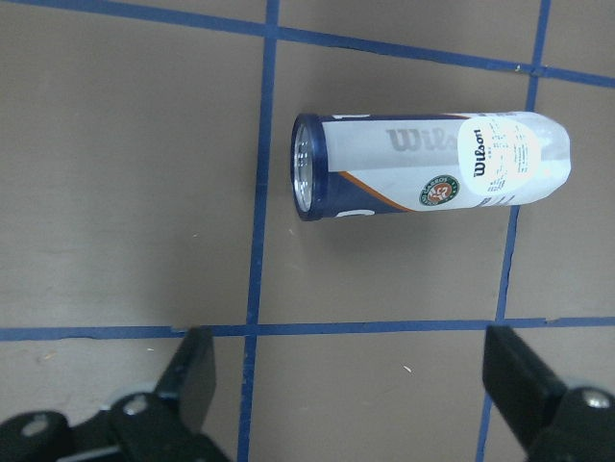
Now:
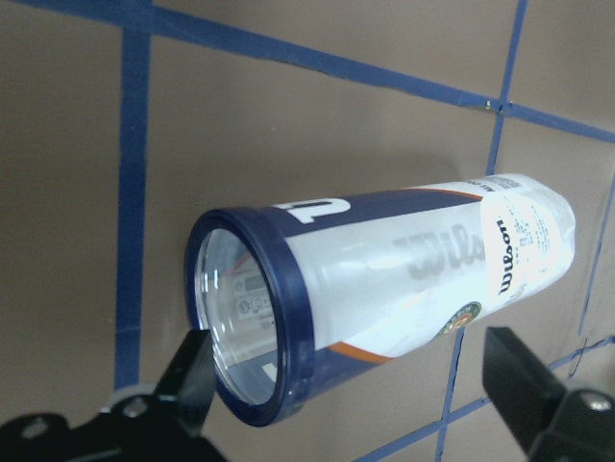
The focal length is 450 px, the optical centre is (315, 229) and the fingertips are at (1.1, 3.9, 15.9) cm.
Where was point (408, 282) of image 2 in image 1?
[391, 151]
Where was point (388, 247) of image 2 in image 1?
[382, 133]
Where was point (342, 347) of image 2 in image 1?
[346, 174]
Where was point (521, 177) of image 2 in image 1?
[528, 113]
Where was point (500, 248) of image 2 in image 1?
[472, 145]
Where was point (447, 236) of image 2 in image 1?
[427, 132]
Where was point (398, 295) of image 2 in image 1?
[383, 156]
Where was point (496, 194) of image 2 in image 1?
[485, 117]
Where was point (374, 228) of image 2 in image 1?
[377, 124]
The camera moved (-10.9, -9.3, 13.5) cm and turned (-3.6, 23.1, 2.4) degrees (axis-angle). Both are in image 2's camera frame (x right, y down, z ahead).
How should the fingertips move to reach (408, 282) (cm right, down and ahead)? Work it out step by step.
Match in image 1: (391, 151)
Lens distortion: small
Corrected for the turn = (391, 151) rotated by (3.6, -23.1, -2.4) degrees = (203, 120)
Disparity in x = 203 − 408 = -205 px
Pixels from centre = 203 − 315 = -112 px
Depth = (focal length × move right − pixels from centre × move ahead) ÷ disparity = (450 × (-10.9) − (-112) × 13.5) ÷ (-205) = (-4905 − (-1512)) ÷ (-205) = -3393 ÷ (-205) = 16.6 cm
Right of the camera = (x − centre x) × depth ÷ focal length = (408 − 315) × 16.6 ÷ 450 = 3.4 cm
Down from the camera = (y − centre y) × depth ÷ focal length = (282 − 229) × 16.6 ÷ 450 = 2.0 cm
Offset = (right, down, depth) − fingertips = (3.4, 2.0, 16.6) − (1.1, 3.9, 15.9) = (2.3, -1.9, 0.7) cm
Between the fingers? maybe
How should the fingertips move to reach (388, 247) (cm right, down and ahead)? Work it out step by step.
Match in image 1: (382, 133)
Lens distortion: small
Corrected for the turn = (382, 133) rotated by (3.6, -23.1, -2.4) degrees = (192, 101)
Disparity in x = 192 − 388 = -196 px
Pixels from centre = 192 − 315 = -123 px
Depth = (focal length × move right − pixels from centre × move ahead) ÷ disparity = (450 × (-10.9) − (-123) × 13.5) ÷ (-196) = (-4905 − (-1660.5)) ÷ (-196) = -3244.5 ÷ (-196) = 16.6 cm
Right of the camera = (x − centre x) × depth ÷ focal length = (388 − 315) × 16.6 ÷ 450 = 2.7 cm
Down from the camera = (y − centre y) × depth ÷ focal length = (247 − 229) × 16.6 ÷ 450 = 0.7 cm
Offset = (right, down, depth) − fingertips = (2.7, 0.7, 16.6) − (1.1, 3.9, 15.9) = (1.6, -3.2, 0.7) cm
Between the fingers? no
